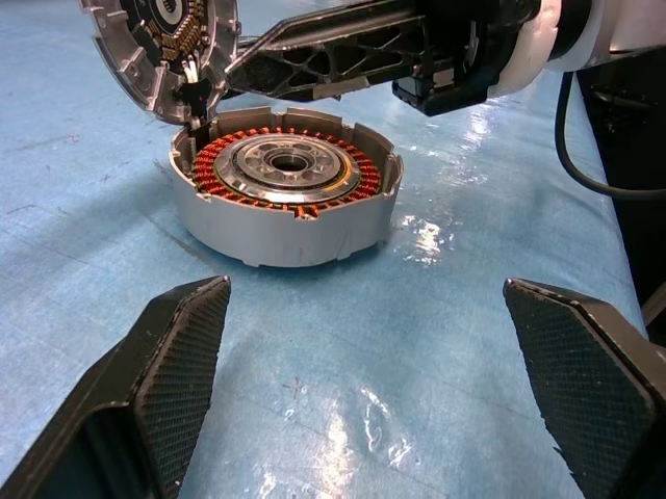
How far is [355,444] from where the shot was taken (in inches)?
4.27

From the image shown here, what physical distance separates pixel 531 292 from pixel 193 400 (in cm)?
7.7

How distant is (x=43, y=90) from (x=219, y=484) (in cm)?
26.7

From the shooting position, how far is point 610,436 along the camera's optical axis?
66 mm

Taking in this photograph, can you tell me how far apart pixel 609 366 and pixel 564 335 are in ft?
0.043

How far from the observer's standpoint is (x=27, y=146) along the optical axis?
0.200 metres

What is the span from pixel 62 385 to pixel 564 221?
0.230 metres

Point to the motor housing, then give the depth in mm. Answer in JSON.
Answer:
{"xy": [286, 187], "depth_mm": 153}

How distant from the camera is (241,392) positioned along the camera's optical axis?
11.6 cm

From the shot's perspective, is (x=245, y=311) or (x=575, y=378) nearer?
(x=575, y=378)

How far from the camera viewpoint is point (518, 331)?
10.1 centimetres

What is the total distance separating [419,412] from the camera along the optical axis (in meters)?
0.118

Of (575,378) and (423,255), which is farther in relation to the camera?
(423,255)

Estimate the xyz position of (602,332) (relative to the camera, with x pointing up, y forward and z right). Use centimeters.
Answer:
(-1.4, 7.1, 4.7)

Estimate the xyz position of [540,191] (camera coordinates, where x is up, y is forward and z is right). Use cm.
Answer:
(3.5, 24.2, 12.2)

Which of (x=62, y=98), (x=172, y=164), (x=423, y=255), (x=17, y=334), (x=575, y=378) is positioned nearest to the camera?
(x=575, y=378)

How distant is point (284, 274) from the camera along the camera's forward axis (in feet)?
0.509

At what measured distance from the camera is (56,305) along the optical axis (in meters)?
0.129
